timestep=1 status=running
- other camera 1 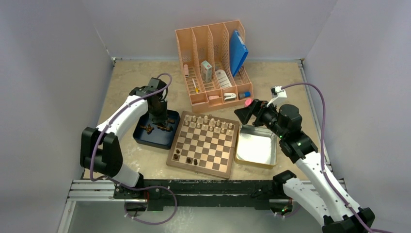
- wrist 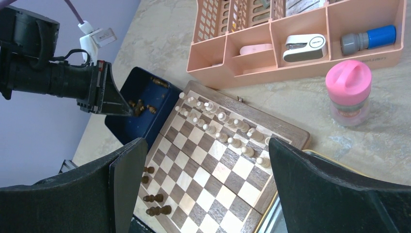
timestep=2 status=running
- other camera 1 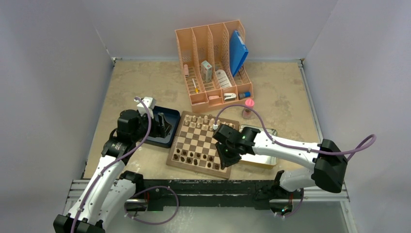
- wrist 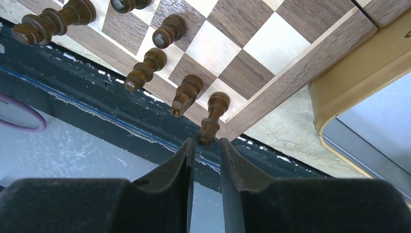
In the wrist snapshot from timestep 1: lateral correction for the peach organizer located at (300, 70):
153 mm right
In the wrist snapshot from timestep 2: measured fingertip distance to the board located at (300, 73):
80 mm
